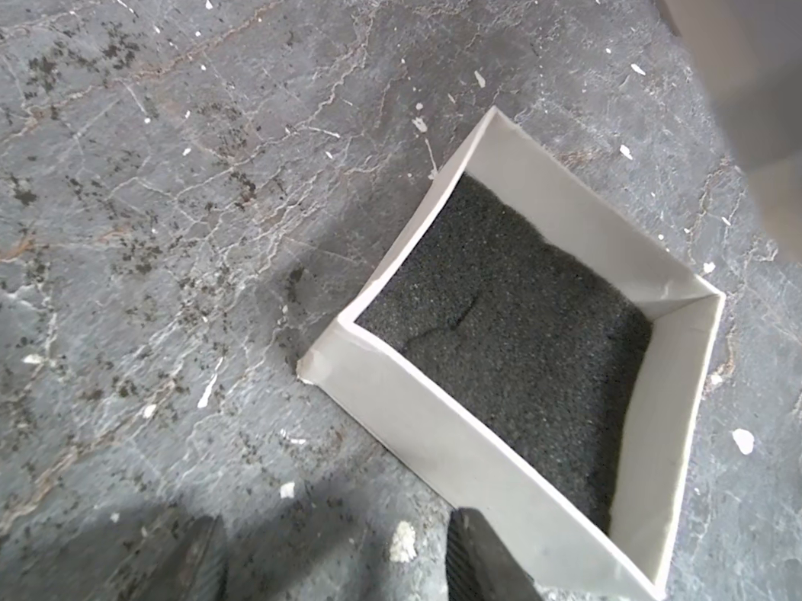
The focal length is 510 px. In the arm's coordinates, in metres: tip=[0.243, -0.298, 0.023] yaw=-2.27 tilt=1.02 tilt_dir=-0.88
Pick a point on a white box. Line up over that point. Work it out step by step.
White box: pixel (433, 434)
Where the gripper would land: (322, 551)
Offset right in the picture ≈ 0.017 m
Offset up in the picture ≈ 0.018 m
Picture right, in the arm's axes = (cos(yaw), sin(yaw)) = (cos(-2.27), sin(-2.27)) = (-0.644, -0.765)
Picture up, in the arm's axes = (-sin(yaw), cos(yaw)) = (0.765, -0.644)
Move = offset right × picture right + offset up × picture up = 0.017 × (-0.644, -0.765) + 0.018 × (0.765, -0.644) = (0.003, -0.025) m
New position = tip + move = (0.243, -0.298) + (0.003, -0.025) = (0.246, -0.323) m
Length of the move = √(0.003² + (-0.025)²) = 0.025 m
Lined up before moving (within 0.02 m)? 0.025 ≥ 0.02, so no
